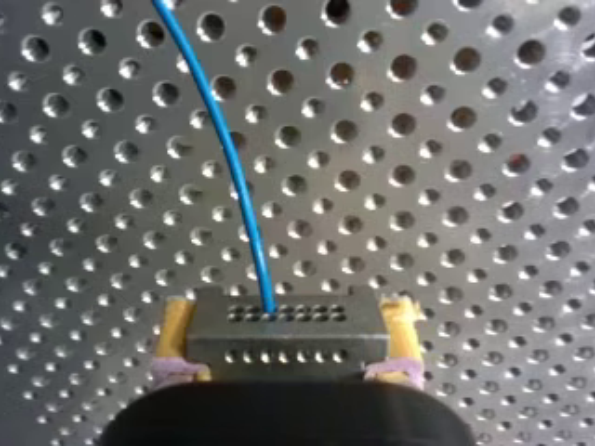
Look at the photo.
Q1. Let me know the depth of the perforated table located at (488, 186). [mm] A rough figure will do. Tell me briefly.
A1. Maybe 214 millimetres.

Q2. Could you estimate how far pixel (430, 129) is from the camera? [mm] A rough figure will do. Tell me briefly.
A2. Its depth is about 199 millimetres.

Q3. Checking: how far is pixel (475, 344) from my camera right now? [mm] A rough figure will do. Tell me briefly.
A3. It's about 257 millimetres away.

Q4. Of pixel (542, 341) and pixel (313, 184), which lies nearer to the camera? Tell me briefly.
A4. Going with pixel (313, 184).

Q5. How far from the camera would you say pixel (285, 166) is? [mm] A rough figure will do. Tell me briefly.
A5. It's about 208 millimetres away.

